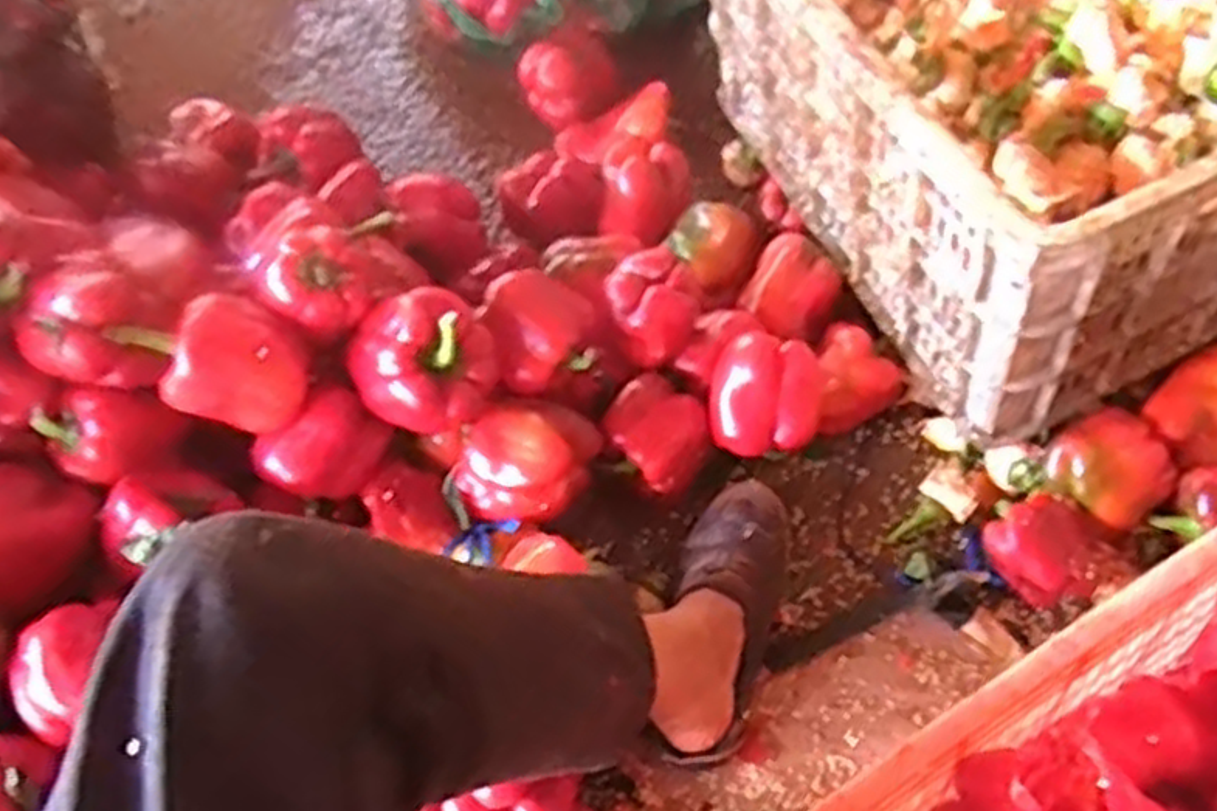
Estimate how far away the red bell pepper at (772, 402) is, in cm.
91.6
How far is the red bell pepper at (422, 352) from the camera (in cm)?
81.1
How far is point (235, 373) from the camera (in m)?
0.729
